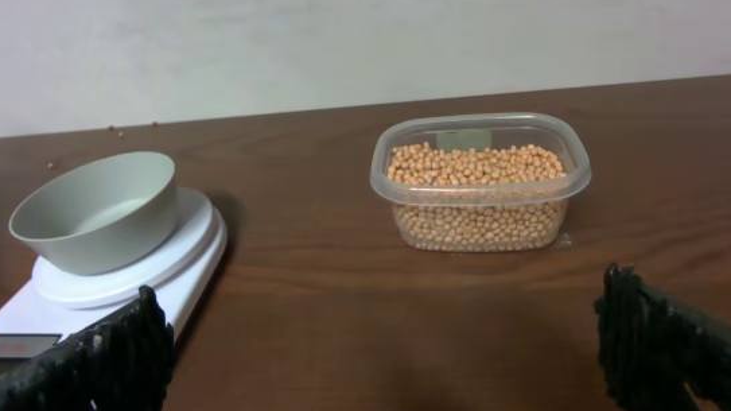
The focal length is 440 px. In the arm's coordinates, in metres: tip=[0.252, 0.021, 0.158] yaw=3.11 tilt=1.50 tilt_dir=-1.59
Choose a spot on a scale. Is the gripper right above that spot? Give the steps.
Scale: at (62, 299)
Going straight down, the gripper lands: below the image
Gap right in the image ≈ -0.240 m
Gap up in the image ≈ 0.158 m
Image right, in the arm's axes = (cos(yaw), sin(yaw)) = (cos(3.11), sin(3.11)) = (-1.000, 0.032)
Image up, in the arm's axes = (-sin(yaw), cos(yaw)) = (-0.032, -1.000)
Move = gap right × image right + gap up × image up = -0.240 × (-1.000, 0.032) + 0.158 × (-0.032, -1.000) = (0.235, -0.166) m
Goal = tip + move = (0.252, 0.021) + (0.235, -0.166) = (0.487, -0.145) m
Distance to move = √(0.235² + (-0.166)²) = 0.288 m
Lined up (within 0.02 m)? 0.288 ≥ 0.02, so no
